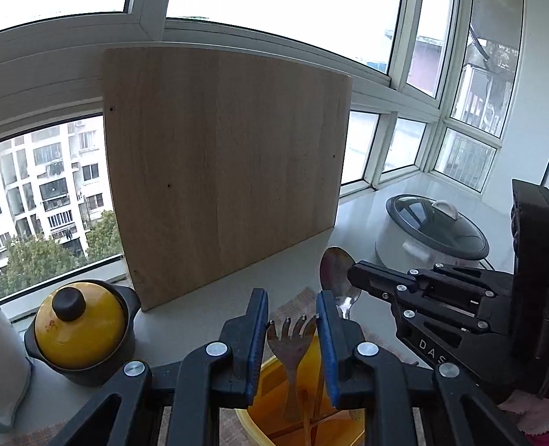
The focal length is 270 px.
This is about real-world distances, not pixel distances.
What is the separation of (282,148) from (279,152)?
0.45 inches

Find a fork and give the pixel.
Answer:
(291, 349)

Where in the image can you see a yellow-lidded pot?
(80, 332)

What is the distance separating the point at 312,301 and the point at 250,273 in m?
0.14

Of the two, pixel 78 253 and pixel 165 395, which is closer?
pixel 165 395

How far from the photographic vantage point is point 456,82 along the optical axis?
3.897ft

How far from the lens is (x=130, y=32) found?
26.3 cm

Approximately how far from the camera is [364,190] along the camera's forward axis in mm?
1050

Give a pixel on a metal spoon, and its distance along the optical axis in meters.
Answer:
(334,274), 0.208 meters

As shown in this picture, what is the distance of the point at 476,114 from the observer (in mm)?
1205

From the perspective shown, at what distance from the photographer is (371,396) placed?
6.1 centimetres

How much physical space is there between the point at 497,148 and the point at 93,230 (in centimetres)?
184.6

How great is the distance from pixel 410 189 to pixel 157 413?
1317 mm

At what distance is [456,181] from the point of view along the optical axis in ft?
4.68

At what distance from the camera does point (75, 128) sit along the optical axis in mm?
323

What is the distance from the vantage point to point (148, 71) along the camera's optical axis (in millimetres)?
291

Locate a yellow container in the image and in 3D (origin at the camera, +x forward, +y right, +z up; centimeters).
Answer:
(264, 437), at (16.6, -1.1, -17.0)

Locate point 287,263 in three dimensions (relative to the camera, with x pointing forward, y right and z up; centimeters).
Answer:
(59.5, 2.9, -8.9)

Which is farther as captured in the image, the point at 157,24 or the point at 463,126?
the point at 463,126

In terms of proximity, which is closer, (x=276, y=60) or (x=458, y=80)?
(x=276, y=60)

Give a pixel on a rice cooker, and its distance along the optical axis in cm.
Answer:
[432,235], 48.7 cm

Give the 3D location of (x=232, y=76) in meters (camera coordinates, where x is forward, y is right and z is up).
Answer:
(0.380, -0.069, 0.231)

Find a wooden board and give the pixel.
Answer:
(222, 171)
